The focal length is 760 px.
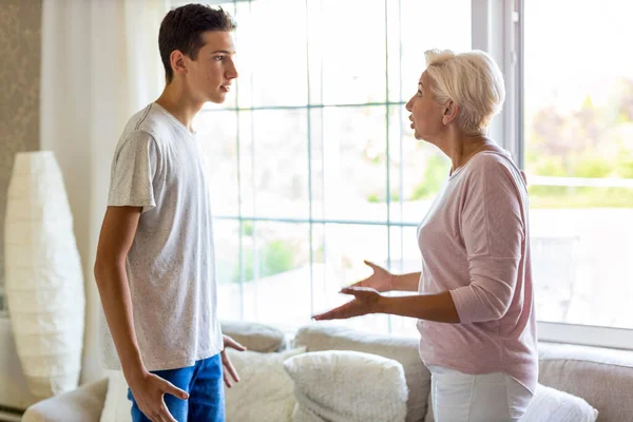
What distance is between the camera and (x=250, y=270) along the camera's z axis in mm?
3750

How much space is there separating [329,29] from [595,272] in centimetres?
152

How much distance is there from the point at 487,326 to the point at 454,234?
22cm

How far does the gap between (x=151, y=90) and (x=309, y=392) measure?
1678 millimetres

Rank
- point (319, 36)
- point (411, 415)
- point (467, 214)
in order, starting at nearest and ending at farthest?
1. point (467, 214)
2. point (411, 415)
3. point (319, 36)

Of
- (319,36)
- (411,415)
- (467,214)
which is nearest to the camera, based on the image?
(467,214)

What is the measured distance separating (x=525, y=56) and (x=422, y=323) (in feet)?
5.00

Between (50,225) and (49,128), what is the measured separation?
0.61 meters

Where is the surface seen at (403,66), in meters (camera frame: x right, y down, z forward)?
(0.36, -0.60, 3.18)

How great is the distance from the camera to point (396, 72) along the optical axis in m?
3.20

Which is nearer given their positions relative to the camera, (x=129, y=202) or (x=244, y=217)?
(x=129, y=202)

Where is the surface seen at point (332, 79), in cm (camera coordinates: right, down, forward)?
(7, -58, 339)

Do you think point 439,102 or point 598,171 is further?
point 598,171

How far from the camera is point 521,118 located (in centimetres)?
299

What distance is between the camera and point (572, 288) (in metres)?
2.97

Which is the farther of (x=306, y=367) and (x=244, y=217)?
(x=244, y=217)

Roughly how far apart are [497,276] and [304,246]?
78.2 inches

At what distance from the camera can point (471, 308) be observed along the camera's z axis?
1.63 meters

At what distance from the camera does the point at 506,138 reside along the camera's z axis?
9.78 ft

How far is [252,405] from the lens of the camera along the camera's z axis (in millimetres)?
2969

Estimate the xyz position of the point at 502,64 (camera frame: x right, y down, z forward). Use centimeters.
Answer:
(72, -57, 297)

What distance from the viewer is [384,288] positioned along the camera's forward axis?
209cm

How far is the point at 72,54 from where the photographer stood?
388 cm
